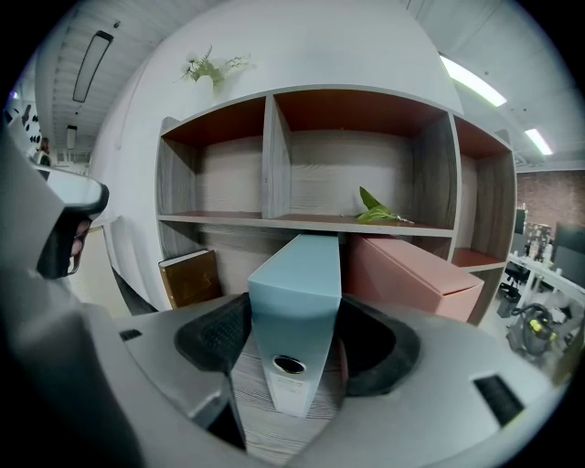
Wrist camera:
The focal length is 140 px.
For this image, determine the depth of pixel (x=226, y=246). Pixel (x=226, y=246) sits about 0.386 m away.
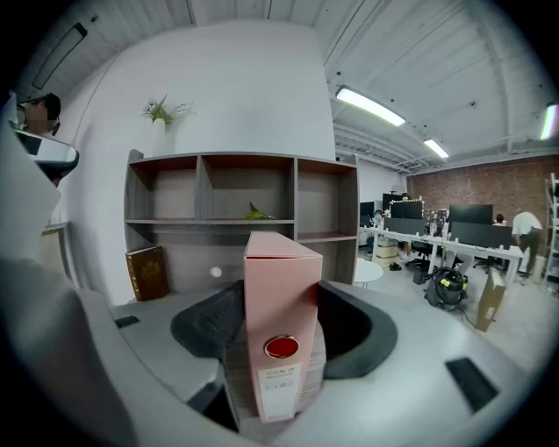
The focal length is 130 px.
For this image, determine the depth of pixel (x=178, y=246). Pixel (x=178, y=246) sits about 0.484 m away.
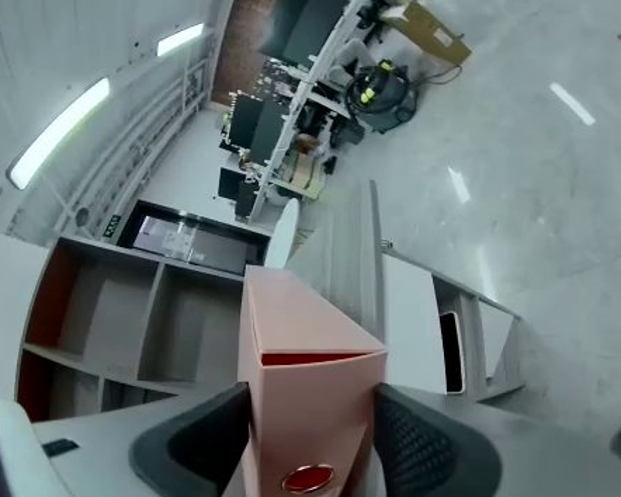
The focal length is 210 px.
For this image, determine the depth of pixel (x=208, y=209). Pixel (x=208, y=209) sits about 3.504 m away.
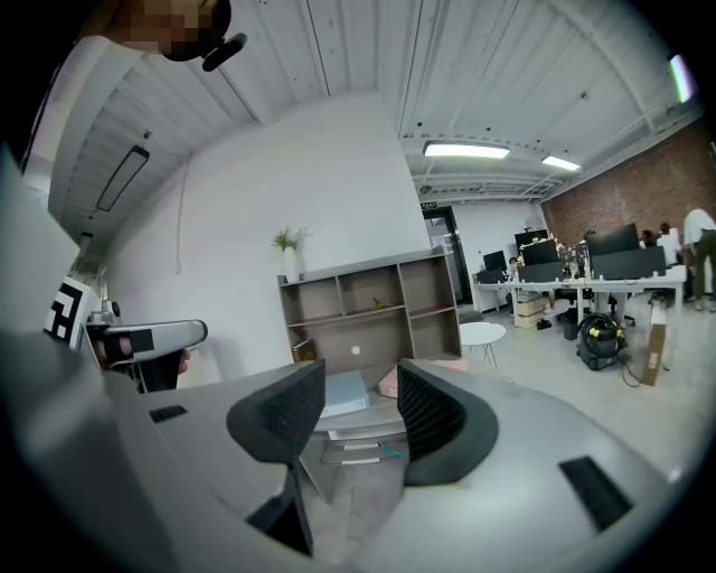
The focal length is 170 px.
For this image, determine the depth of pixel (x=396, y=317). Pixel (x=396, y=317) sits about 0.932 m away.
